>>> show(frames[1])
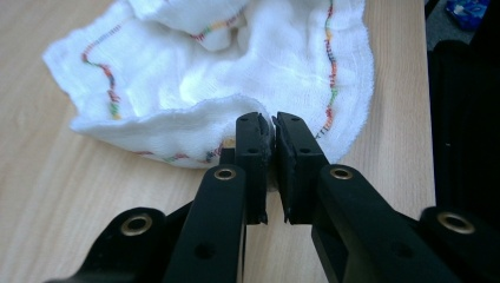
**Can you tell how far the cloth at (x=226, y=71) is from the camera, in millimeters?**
186 millimetres

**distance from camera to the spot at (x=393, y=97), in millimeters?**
174 millimetres

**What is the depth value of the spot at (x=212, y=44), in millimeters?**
195 millimetres

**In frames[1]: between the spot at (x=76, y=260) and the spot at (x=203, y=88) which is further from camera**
the spot at (x=203, y=88)

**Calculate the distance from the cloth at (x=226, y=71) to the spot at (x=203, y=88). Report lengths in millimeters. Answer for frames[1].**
21 millimetres

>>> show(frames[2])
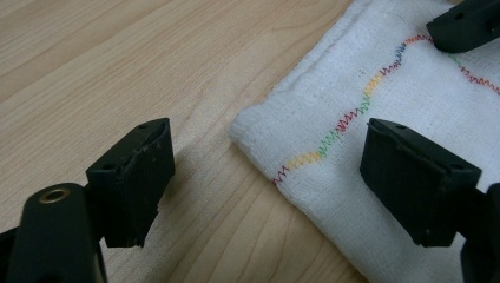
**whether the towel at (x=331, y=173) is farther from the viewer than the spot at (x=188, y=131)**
no

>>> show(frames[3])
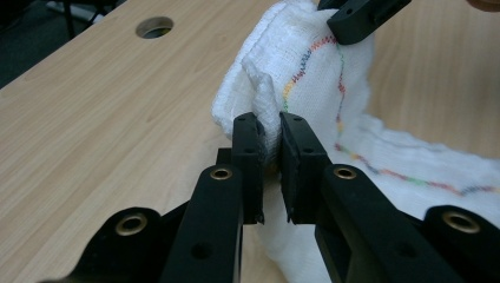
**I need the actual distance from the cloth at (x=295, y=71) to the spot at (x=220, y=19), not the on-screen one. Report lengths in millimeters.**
239 millimetres

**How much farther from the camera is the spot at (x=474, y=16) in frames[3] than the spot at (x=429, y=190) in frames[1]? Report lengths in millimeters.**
159 millimetres

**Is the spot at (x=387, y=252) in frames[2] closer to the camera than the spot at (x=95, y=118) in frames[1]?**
yes

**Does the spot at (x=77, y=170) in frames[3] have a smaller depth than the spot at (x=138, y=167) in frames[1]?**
no

